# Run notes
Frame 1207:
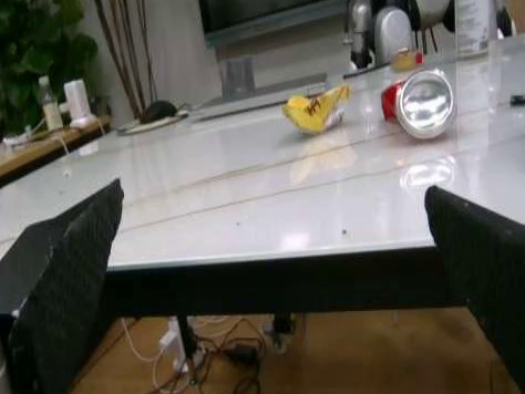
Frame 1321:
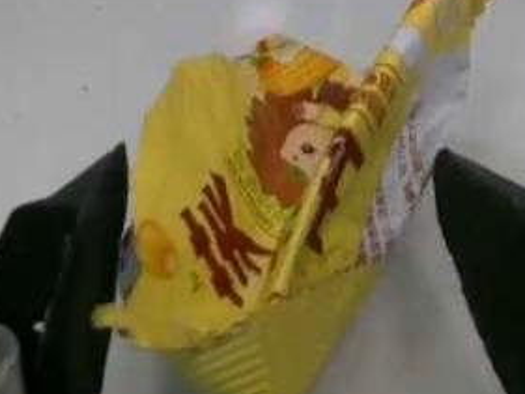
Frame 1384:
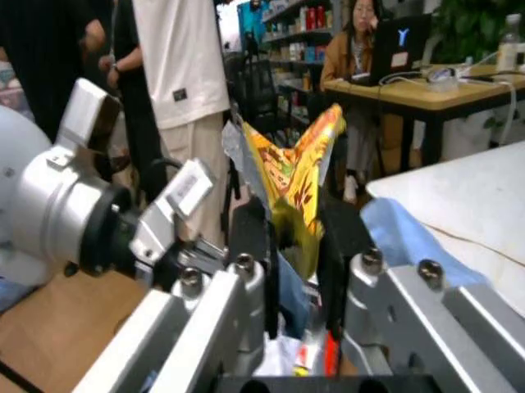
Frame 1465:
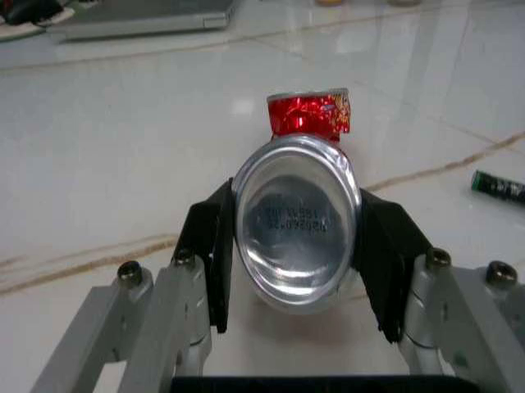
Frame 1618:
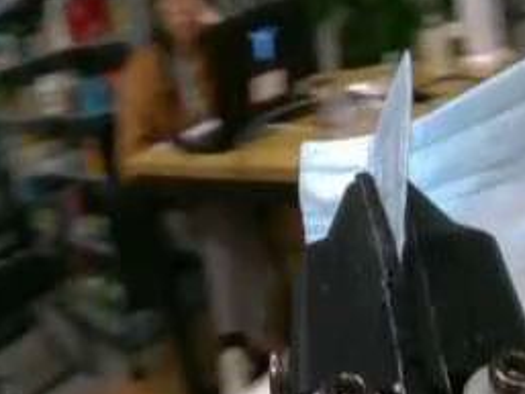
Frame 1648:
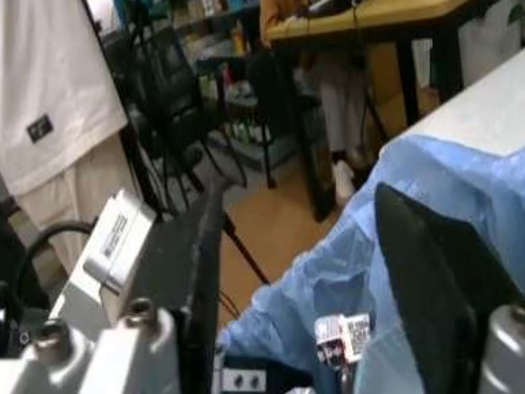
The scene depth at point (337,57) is 202 centimetres.
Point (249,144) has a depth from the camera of 303 centimetres.
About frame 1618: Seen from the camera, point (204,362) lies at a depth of 223 centimetres.
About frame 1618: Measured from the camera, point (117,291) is 300 centimetres away.
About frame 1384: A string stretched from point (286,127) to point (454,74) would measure 207 centimetres.
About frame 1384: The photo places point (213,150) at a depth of 108 centimetres.
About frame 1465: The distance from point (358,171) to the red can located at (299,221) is 10 centimetres.
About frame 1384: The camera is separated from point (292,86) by 311 centimetres.
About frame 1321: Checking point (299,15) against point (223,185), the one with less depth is point (223,185).
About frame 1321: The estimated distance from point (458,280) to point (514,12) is 10 centimetres.
